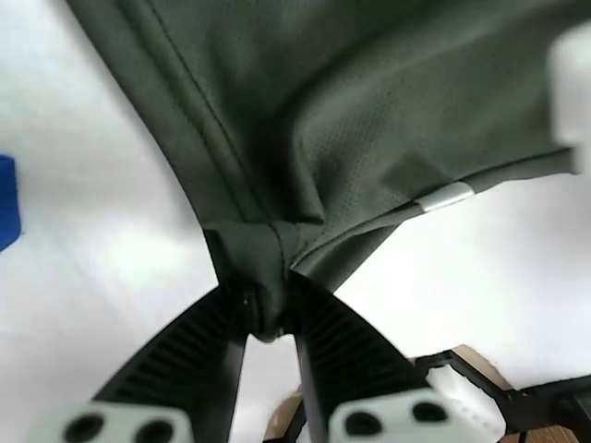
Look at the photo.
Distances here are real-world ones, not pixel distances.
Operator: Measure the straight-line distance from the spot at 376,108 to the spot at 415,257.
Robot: around 6.4 cm
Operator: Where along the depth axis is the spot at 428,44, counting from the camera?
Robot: around 11.5 cm
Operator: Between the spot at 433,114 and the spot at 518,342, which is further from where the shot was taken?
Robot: the spot at 518,342
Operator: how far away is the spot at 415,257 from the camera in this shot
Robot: around 16.1 cm
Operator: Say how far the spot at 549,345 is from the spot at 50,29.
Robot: around 23.5 cm
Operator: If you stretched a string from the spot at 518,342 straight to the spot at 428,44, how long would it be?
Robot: around 15.1 cm
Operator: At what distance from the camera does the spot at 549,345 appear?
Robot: around 20.1 cm
